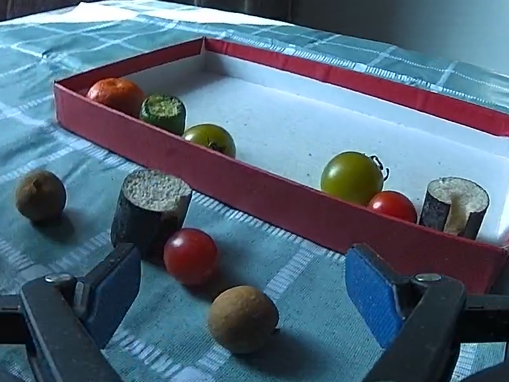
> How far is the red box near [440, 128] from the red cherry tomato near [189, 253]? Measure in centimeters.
25 centimeters or so.
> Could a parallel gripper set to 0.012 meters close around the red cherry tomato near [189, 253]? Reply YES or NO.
NO
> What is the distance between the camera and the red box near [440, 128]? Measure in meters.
Around 0.37 meters.
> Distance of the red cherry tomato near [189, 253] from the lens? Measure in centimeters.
21 centimeters from the camera.
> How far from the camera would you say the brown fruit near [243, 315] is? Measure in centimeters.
Maybe 17 centimeters.
